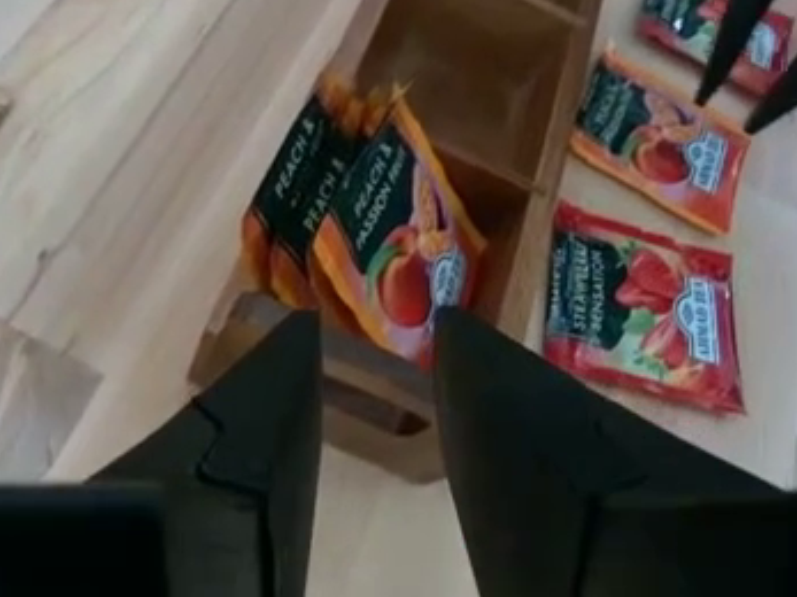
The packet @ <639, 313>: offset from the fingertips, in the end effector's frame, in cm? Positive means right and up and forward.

(10.5, -6.8, 14.1)

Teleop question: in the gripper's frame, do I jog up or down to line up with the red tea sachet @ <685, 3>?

up

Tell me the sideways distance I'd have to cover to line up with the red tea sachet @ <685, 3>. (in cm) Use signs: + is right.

16.7

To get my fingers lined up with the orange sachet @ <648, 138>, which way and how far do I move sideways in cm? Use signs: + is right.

12.8

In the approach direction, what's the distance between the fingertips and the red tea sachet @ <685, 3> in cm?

27.2

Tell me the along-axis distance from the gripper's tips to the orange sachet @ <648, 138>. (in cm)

20.5

